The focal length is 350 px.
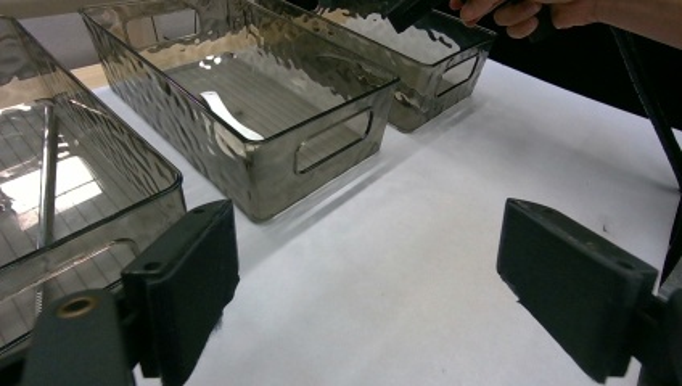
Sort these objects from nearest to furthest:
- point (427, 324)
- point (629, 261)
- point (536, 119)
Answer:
point (629, 261), point (427, 324), point (536, 119)

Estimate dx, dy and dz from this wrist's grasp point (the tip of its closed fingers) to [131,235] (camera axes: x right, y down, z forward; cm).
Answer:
(-11.2, 1.3, 5.6)

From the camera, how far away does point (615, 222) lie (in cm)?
30.9

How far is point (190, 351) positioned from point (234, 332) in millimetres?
144

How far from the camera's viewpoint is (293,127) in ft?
0.727

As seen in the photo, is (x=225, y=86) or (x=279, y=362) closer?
(x=279, y=362)

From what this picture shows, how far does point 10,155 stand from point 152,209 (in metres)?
0.203

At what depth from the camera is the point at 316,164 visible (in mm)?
269

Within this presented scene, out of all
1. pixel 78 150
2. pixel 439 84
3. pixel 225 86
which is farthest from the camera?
pixel 225 86

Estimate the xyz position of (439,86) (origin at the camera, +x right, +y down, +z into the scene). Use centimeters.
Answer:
(10.2, -11.1, 36.1)

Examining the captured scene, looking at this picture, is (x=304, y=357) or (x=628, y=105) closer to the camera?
(x=304, y=357)

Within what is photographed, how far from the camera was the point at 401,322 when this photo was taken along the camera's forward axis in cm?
21.9

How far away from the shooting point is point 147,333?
0.064 m

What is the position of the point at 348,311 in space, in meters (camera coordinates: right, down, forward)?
(0.005, 0.074, 0.219)

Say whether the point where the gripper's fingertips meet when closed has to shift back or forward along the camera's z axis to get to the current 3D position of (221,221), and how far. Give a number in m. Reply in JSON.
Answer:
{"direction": "back", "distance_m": 0.028}

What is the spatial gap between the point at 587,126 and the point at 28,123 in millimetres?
598

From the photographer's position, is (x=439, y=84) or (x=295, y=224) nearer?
(x=295, y=224)

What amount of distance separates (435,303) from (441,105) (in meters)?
0.240

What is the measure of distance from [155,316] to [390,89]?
0.257 metres

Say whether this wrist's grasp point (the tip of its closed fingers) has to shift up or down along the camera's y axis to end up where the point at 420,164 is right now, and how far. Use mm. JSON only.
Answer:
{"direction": "up", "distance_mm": 35}

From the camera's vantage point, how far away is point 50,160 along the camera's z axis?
10.89 inches

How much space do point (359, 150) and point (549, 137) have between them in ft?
0.796

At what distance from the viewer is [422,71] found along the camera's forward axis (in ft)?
1.047

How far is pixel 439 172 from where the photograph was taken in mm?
329

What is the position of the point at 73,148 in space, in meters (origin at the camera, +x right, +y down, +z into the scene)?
(-0.223, -0.037, 0.288)

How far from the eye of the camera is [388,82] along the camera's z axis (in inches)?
11.02

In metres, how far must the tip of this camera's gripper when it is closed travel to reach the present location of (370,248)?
0.148
